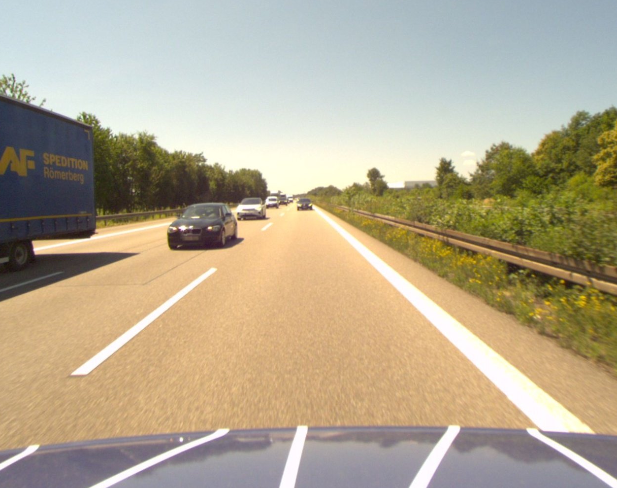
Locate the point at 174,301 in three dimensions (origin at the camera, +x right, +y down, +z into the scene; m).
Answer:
(-2.25, 0.92, 7.55)

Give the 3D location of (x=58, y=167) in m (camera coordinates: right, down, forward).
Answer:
(-6.73, -2.08, 11.80)

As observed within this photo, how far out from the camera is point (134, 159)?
4591 centimetres

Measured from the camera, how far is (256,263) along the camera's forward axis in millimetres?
11316

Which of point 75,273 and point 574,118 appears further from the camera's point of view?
point 574,118

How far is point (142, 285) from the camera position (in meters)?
9.03

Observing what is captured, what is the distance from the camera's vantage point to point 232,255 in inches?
517

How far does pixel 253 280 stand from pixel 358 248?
592cm

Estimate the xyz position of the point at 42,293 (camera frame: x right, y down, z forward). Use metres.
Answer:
(-5.05, 0.89, 8.55)

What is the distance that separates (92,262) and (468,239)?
9.89 m

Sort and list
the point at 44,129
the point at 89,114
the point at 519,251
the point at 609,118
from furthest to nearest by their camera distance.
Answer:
the point at 609,118 > the point at 89,114 > the point at 44,129 > the point at 519,251

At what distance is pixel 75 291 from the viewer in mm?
8654

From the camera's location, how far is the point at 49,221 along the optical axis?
1144cm

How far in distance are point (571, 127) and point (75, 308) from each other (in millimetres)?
72747

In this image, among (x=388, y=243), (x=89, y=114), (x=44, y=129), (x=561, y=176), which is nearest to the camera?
(x=44, y=129)

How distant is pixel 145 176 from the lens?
4888 cm

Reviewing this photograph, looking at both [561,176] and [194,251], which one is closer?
[194,251]

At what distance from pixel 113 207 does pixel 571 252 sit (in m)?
44.6

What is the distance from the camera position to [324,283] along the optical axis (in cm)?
864

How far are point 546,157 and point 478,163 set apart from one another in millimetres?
10111

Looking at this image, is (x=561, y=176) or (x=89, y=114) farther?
(x=561, y=176)

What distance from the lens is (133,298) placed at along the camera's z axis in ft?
25.6

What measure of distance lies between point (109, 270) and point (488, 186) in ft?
223
